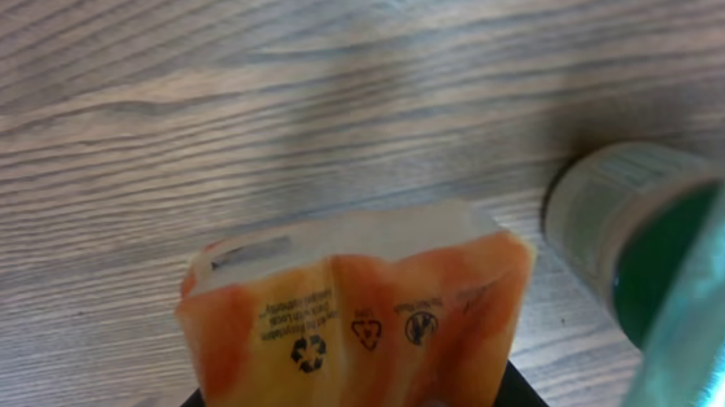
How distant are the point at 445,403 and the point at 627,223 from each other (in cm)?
10.9

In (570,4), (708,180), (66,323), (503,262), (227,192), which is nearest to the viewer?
(503,262)

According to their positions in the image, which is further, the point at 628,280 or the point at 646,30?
the point at 646,30

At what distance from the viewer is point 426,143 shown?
0.606 feet

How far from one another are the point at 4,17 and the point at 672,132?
0.286 m

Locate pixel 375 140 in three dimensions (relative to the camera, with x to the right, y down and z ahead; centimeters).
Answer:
(0.5, -2.7, 18.5)

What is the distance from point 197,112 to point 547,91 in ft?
0.491

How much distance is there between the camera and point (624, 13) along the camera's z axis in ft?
0.544

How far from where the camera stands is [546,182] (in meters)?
0.190

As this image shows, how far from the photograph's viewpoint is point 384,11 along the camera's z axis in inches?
6.59

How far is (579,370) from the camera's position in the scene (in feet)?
0.730

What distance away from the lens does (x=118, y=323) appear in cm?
22.1

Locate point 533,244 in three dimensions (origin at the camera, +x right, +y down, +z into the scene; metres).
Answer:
(0.080, 0.019, 0.199)

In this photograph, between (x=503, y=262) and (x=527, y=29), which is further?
(x=527, y=29)

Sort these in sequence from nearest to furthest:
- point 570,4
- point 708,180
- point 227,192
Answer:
point 708,180
point 570,4
point 227,192

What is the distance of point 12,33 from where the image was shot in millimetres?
173

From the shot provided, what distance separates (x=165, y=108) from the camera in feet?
0.597

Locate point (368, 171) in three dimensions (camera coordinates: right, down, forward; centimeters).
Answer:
(0.3, -1.4, 19.0)

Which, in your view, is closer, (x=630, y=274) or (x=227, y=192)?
(x=630, y=274)

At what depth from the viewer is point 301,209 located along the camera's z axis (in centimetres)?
19.6

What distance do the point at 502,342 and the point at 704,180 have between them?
0.364 feet

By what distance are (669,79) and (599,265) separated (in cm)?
8.9

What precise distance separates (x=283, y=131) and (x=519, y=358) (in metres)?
0.166
